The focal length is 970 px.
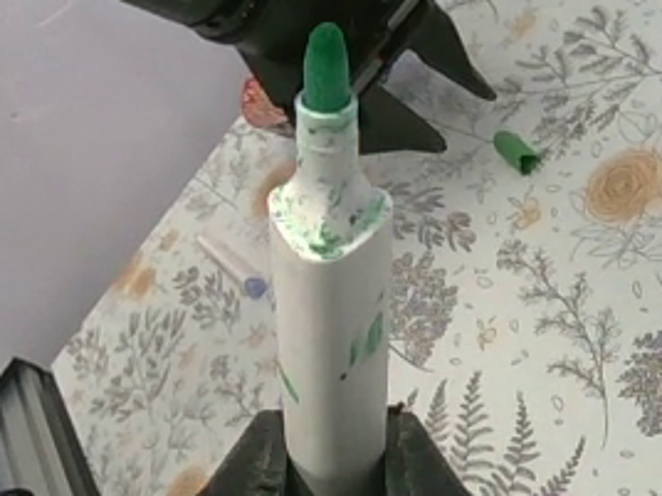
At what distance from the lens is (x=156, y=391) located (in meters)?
0.647

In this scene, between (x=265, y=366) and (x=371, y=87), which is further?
(x=265, y=366)

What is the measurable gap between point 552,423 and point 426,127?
0.160 metres

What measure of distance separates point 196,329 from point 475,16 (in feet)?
0.887

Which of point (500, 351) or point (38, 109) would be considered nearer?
point (500, 351)

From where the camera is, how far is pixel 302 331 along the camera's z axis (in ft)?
0.333

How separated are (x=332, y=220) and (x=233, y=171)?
0.641 m

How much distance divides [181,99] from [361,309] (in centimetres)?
70.8

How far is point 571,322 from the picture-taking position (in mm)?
430

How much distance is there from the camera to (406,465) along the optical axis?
11.5 centimetres

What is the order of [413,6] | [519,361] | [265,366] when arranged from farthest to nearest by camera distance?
1. [265,366]
2. [519,361]
3. [413,6]

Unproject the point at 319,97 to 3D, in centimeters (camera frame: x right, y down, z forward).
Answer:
(-0.1, -1.3, 8.7)

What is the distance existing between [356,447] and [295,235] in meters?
0.032

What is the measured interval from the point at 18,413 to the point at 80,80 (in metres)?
0.269

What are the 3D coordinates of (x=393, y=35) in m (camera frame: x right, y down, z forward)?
(0.027, -0.090, 0.419)

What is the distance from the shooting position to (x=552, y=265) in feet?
1.498

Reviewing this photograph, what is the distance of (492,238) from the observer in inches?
19.41

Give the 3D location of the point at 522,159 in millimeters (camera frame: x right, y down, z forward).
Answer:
(100, -46, 507)

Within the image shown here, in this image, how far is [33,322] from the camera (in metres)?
0.807

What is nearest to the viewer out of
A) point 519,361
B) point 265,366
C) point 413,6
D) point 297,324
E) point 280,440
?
point 297,324

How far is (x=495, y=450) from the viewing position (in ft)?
1.383

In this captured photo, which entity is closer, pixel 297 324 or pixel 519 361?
pixel 297 324

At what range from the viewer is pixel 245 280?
62.6 centimetres
